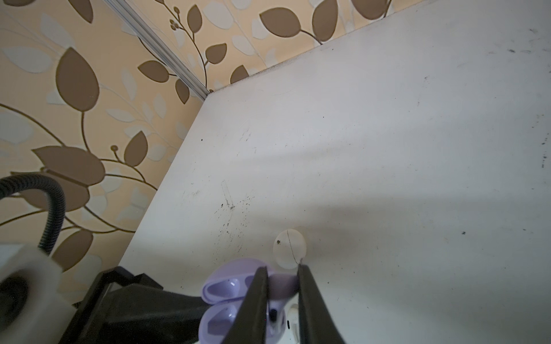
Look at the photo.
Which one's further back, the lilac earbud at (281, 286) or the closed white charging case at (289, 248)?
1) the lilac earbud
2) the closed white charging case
2

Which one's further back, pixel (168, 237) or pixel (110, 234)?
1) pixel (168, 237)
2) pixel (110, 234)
2

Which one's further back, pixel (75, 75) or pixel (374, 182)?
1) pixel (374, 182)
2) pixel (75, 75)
2

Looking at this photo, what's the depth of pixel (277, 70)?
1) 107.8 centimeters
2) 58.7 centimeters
2

